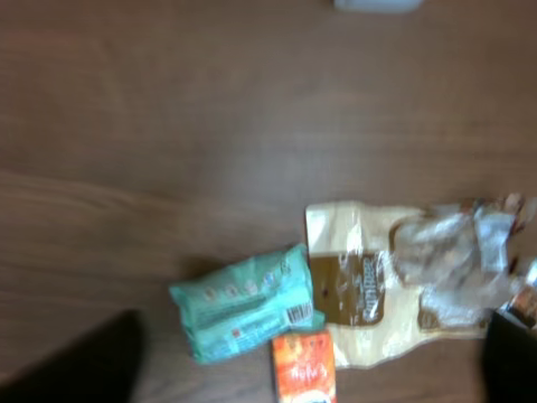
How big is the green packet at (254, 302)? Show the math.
Real size ≈ 11.1 cm
Endpoints: (183, 326), (311, 284)
Size in pixels = sqrt((311 - 183)^2 + (326 - 284)^2) = 135 px
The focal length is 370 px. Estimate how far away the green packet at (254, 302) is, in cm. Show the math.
Distance from the camera = focal length * real size / size in pixels = 370 * 11.1 / 135 = 30.4 cm
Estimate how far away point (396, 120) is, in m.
0.35
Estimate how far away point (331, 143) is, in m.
0.34
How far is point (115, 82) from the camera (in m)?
0.30
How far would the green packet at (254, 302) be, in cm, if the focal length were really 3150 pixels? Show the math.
Distance from the camera = focal length * real size / size in pixels = 3150 * 11.1 / 135 = 259.0 cm
